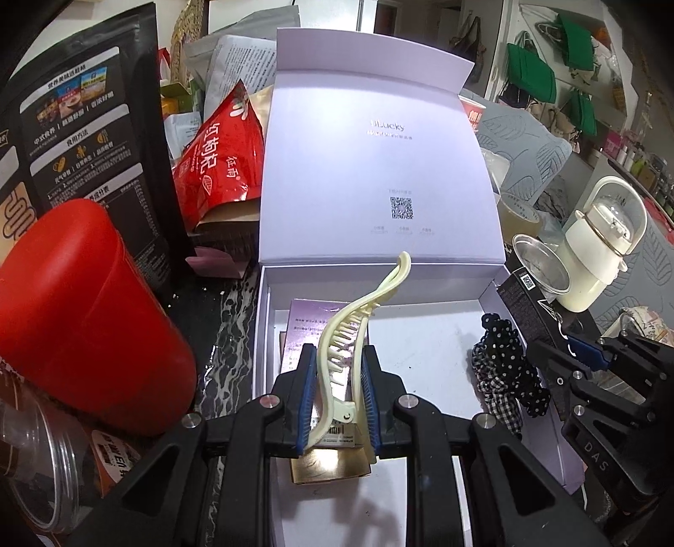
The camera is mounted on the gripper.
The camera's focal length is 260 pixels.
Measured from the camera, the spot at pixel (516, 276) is 5.6 in away.
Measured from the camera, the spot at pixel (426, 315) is 9.1 in away.
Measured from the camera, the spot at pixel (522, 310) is 5.7 in away.
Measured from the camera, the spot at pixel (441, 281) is 8.5 in away.
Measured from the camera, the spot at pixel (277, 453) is 2.6 in away.
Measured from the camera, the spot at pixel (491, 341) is 6.7 in away.
